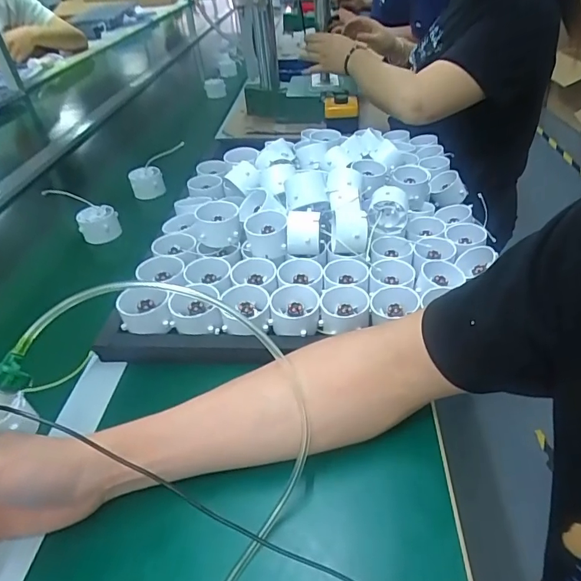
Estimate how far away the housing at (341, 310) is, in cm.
47.1
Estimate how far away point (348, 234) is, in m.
0.51
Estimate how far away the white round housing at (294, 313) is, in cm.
47.6
